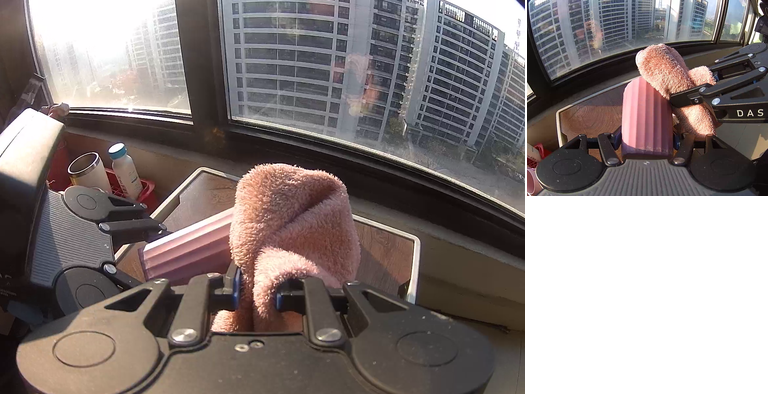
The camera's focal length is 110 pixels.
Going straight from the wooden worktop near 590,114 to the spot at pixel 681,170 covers twenty-six centimetres.
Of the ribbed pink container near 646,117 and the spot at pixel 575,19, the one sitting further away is the spot at pixel 575,19.
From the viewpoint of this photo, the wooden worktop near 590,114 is twenty-six centimetres away.
